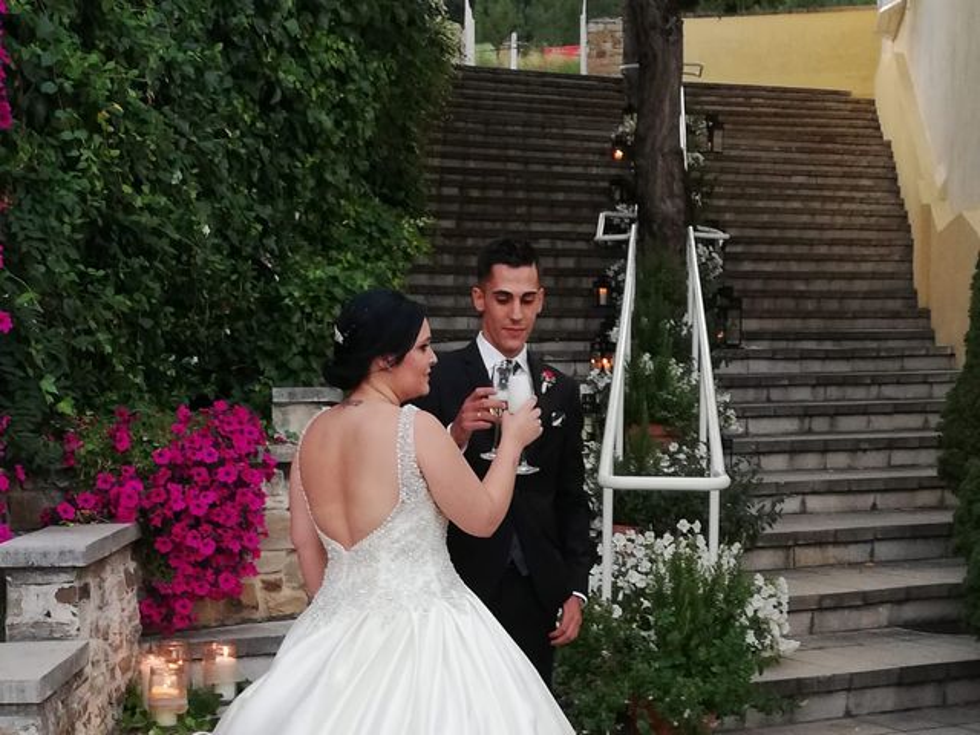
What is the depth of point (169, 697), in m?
5.09
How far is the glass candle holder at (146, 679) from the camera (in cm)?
519.1
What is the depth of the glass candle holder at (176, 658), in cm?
526.6
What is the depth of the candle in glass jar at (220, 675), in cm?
530.9
